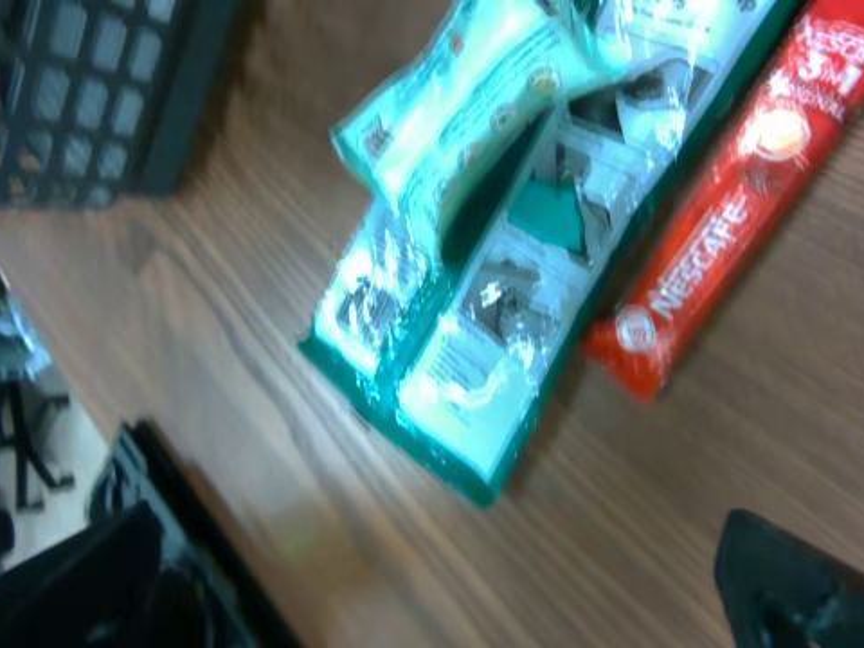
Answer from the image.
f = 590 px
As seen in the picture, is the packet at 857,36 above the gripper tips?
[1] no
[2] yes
2
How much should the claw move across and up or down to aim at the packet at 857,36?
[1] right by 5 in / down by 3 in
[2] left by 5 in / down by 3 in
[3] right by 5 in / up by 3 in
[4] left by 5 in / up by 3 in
3
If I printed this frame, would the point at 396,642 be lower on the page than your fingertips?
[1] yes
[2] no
1
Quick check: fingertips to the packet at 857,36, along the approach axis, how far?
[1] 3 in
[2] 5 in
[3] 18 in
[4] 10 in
2
